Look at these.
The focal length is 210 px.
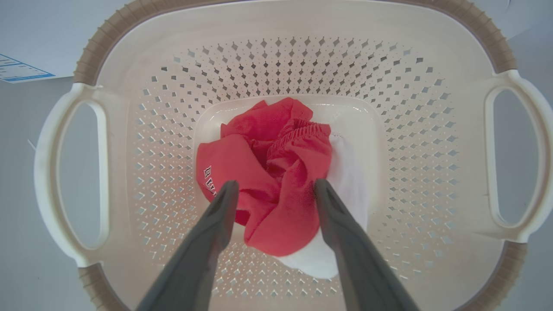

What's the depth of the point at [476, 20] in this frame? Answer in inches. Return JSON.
{"value_in": 4}
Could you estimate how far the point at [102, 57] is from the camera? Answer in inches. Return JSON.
{"value_in": 6}
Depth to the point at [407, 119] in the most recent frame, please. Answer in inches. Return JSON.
{"value_in": 7}
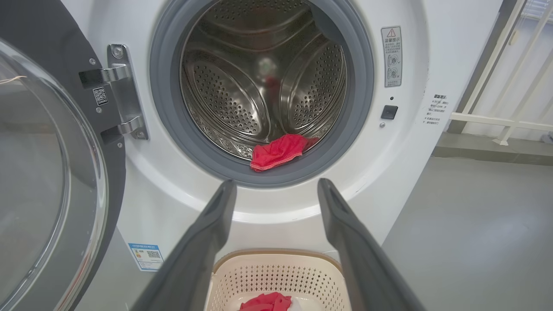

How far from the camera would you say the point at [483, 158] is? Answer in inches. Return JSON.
{"value_in": 47}
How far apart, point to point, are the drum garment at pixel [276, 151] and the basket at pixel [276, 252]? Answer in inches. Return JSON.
{"value_in": 9}
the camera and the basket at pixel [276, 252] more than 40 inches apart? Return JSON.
{"value": false}
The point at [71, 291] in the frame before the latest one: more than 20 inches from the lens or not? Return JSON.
{"value": false}
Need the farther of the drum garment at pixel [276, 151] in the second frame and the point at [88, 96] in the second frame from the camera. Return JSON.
{"value": "drum garment at pixel [276, 151] in the second frame"}
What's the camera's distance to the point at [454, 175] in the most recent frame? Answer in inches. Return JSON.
{"value_in": 40}
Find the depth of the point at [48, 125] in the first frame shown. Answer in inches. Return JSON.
{"value_in": 5}
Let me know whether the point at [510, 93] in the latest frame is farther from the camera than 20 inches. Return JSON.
{"value": true}
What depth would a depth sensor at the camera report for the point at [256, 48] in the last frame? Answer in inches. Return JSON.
{"value_in": 23}
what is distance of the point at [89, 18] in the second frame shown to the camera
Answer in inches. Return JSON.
{"value_in": 9}
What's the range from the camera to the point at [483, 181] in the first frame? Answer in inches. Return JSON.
{"value_in": 5}
